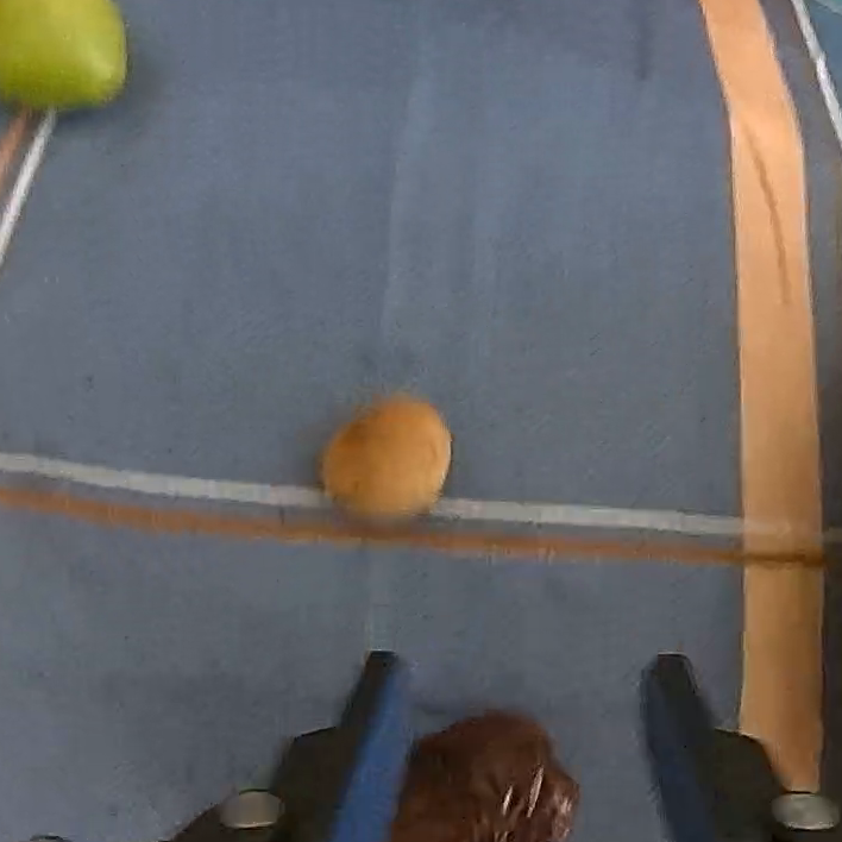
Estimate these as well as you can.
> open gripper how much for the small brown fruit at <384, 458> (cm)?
2.5 centimeters
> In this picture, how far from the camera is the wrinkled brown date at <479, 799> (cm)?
11.4 centimeters
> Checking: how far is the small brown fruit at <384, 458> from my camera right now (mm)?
141 millimeters
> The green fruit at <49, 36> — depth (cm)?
12.9 centimeters
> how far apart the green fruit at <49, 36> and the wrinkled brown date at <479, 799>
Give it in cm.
19.7 centimeters
